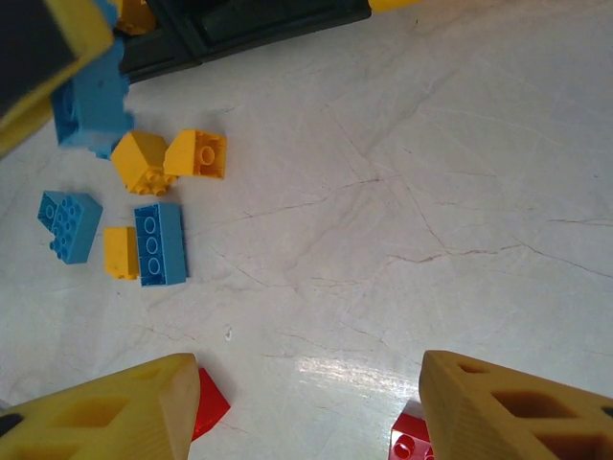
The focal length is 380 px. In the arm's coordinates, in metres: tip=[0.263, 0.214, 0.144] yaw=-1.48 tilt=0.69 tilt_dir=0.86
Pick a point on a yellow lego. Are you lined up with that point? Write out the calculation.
Yellow lego: at (196, 153)
Spot straight below the gripper: (426, 296)
Gap right in the image ≈ -0.146 m
Gap up in the image ≈ 0.092 m
Image right, in the arm's axes = (cos(yaw), sin(yaw)) = (cos(-1.48), sin(-1.48)) = (0.091, -0.996)
Image up, in the arm's axes = (-sin(yaw), cos(yaw)) = (0.996, 0.091)
Move = gap right * image right + gap up * image up = -0.146 * (0.091, -0.996) + 0.092 * (0.996, 0.091) = (0.078, 0.154) m
Target = tip + move = (0.263, 0.214) + (0.078, 0.154) = (0.341, 0.368) m
Length of the move = sqrt(0.078^2 + 0.154^2) = 0.173 m
Lined up (within 0.02 m)? 0.173 >= 0.02, so no
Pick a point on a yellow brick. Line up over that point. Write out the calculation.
Yellow brick: at (120, 239)
Spot straight below the gripper: (426, 296)
Gap right in the image ≈ -0.229 m
Gap up in the image ≈ 0.034 m
Image right, in the arm's axes = (cos(yaw), sin(yaw)) = (cos(-1.48), sin(-1.48)) = (0.091, -0.996)
Image up, in the arm's axes = (-sin(yaw), cos(yaw)) = (0.996, 0.091)
Move = gap right * image right + gap up * image up = -0.229 * (0.091, -0.996) + 0.034 * (0.996, 0.091) = (0.013, 0.231) m
Target = tip + move = (0.263, 0.214) + (0.013, 0.231) = (0.276, 0.445) m
Length of the move = sqrt(0.013^2 + 0.231^2) = 0.231 m
Lined up before moving (within 0.02 m)? 0.231 >= 0.02, so no
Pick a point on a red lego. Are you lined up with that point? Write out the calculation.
Red lego: at (214, 406)
Spot straight below the gripper: (426, 296)
Gap right in the image ≈ -0.152 m
Gap up in the image ≈ -0.092 m
Image right, in the arm's axes = (cos(yaw), sin(yaw)) = (cos(-1.48), sin(-1.48)) = (0.091, -0.996)
Image up, in the arm's axes = (-sin(yaw), cos(yaw)) = (0.996, 0.091)
Move = gap right * image right + gap up * image up = -0.152 * (0.091, -0.996) + (-0.092) * (0.996, 0.091) = (-0.105, 0.143) m
Target = tip + move = (0.263, 0.214) + (-0.105, 0.143) = (0.158, 0.357) m
Length of the move = sqrt((-0.105)^2 + 0.143^2) = 0.177 m
Lined up (within 0.02 m)? 0.177 >= 0.02, so no
